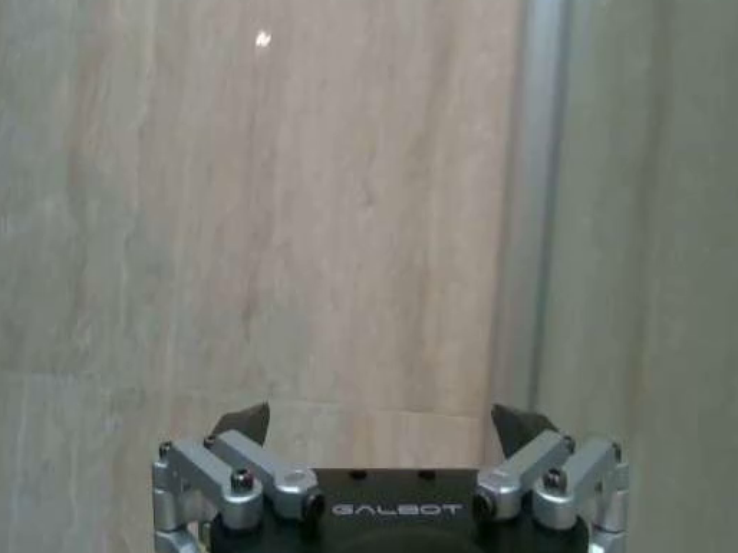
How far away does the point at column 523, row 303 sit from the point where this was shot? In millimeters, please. 472 mm
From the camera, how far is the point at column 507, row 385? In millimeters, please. 467 mm
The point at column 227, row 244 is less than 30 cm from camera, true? No
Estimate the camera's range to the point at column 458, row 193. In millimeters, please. 468 mm
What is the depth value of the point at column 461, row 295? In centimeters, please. 47.2 cm
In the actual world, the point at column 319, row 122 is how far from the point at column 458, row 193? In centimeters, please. 14.8 cm
